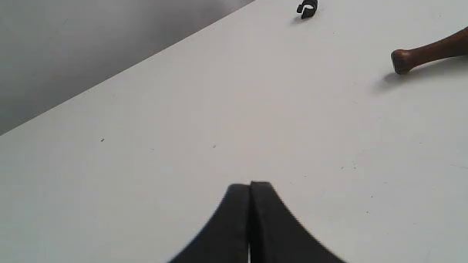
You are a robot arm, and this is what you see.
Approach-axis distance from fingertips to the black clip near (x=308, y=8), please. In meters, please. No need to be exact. 0.44 m.
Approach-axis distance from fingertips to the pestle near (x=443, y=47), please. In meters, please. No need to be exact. 0.23 m.
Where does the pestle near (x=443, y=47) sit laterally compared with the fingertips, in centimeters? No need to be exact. Right 17 cm.
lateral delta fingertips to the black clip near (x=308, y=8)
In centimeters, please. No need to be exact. Right 8 cm.
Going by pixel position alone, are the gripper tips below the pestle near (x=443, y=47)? Yes.
